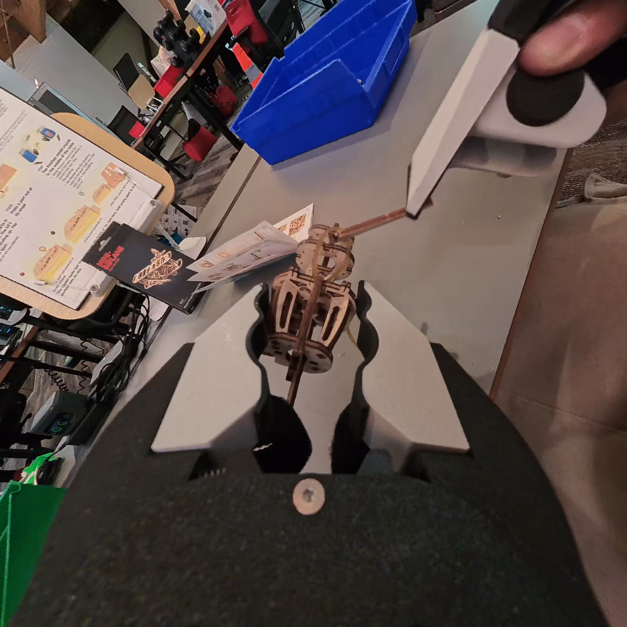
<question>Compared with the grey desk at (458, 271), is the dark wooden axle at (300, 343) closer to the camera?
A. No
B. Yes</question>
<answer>B</answer>
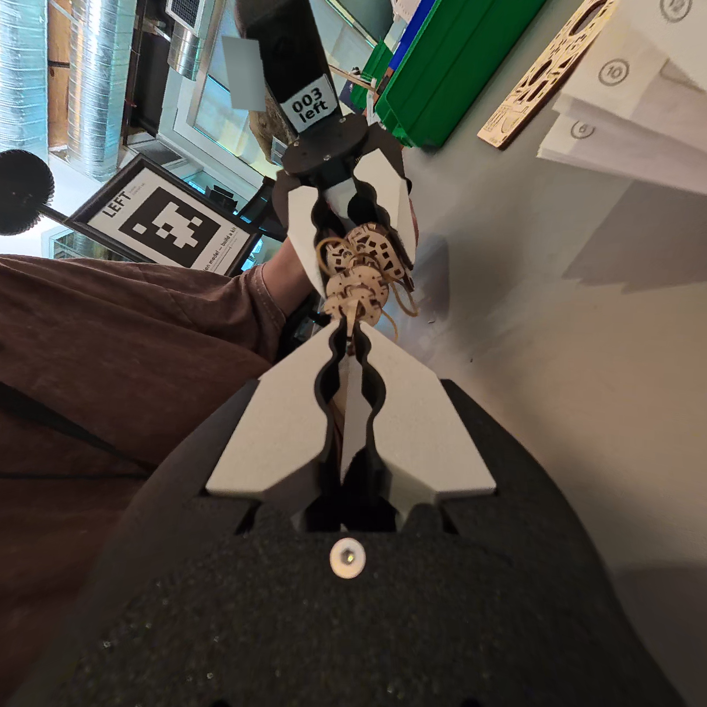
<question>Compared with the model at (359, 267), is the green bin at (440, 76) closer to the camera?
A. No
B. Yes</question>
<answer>A</answer>
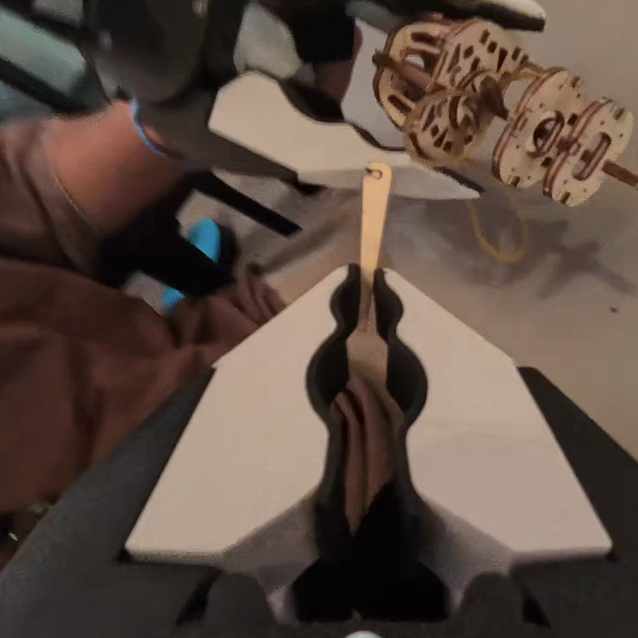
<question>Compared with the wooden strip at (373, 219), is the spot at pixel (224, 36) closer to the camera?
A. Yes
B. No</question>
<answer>B</answer>
